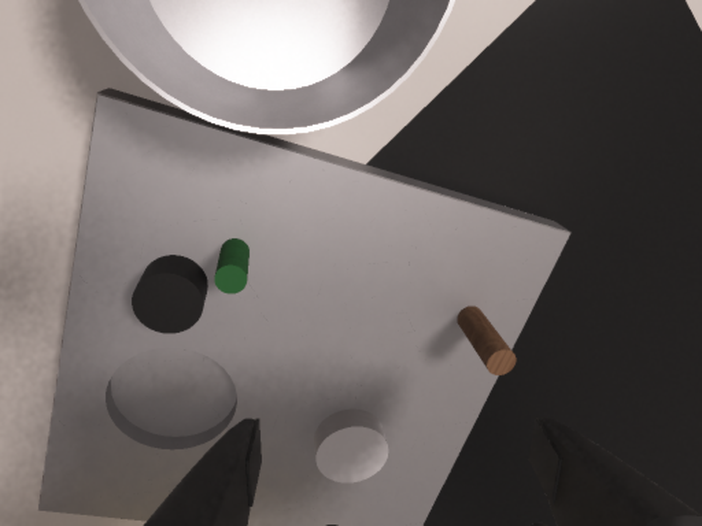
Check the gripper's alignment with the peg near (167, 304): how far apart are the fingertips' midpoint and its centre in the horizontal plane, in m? 0.069 m
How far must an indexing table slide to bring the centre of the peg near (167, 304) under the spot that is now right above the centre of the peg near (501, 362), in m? 0.109 m
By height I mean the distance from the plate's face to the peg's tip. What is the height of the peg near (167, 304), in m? 0.014 m
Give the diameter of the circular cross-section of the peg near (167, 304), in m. 0.022 m
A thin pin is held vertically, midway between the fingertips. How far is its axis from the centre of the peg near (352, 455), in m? 0.052 m
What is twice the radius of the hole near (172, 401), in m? 0.048 m
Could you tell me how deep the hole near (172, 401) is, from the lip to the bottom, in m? 0.007 m
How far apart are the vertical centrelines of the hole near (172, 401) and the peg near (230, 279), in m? 0.066 m
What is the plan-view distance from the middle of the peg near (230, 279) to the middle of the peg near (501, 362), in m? 0.092 m
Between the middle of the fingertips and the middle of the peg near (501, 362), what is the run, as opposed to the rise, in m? 0.042 m
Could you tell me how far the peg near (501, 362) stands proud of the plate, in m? 0.030 m
